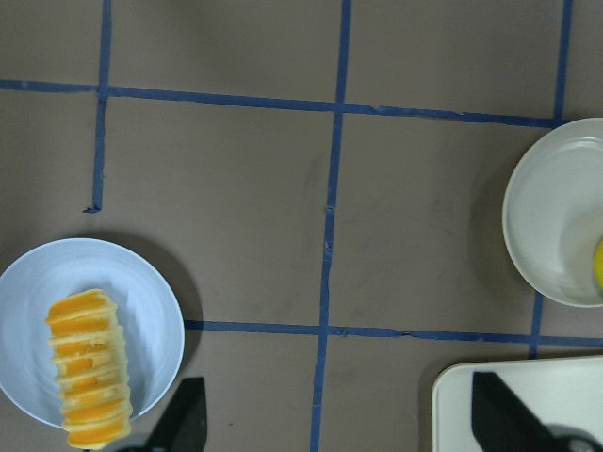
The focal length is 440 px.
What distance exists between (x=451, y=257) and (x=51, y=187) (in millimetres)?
428

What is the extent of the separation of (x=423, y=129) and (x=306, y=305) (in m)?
0.225

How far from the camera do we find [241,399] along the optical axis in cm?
47.7

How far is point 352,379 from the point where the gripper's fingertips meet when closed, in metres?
0.342

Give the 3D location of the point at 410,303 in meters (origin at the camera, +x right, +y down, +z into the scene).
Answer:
(0.116, 0.085, 0.478)

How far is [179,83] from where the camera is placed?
1.472 feet

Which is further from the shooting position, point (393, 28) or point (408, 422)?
point (408, 422)

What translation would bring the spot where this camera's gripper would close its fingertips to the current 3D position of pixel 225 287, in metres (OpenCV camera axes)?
(-0.095, 0.008, 0.307)

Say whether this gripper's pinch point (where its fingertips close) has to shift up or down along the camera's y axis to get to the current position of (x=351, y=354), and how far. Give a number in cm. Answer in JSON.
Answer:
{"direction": "down", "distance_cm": 8.3}

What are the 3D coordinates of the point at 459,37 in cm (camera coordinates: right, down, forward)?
(16.4, -19.9, 46.0)

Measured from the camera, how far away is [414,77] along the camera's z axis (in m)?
0.460

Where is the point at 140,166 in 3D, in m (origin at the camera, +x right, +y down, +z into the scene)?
(-0.168, -0.062, 0.453)

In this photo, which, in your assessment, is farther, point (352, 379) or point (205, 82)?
point (352, 379)

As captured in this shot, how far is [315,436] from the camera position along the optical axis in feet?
1.587

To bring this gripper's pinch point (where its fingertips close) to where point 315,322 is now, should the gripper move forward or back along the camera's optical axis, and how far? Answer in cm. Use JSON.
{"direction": "forward", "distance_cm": 31.4}

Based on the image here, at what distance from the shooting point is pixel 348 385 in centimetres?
48.1

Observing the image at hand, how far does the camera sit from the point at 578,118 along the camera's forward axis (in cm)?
47.2

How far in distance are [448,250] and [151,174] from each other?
326mm

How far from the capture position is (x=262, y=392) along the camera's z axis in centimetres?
47.7

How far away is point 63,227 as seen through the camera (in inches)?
17.90

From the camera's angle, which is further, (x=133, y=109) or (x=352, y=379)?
(x=352, y=379)

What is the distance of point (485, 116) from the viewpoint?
46.7cm

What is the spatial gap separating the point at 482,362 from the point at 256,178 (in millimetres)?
320

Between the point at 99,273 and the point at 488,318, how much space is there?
0.421m

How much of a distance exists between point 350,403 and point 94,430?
0.258m
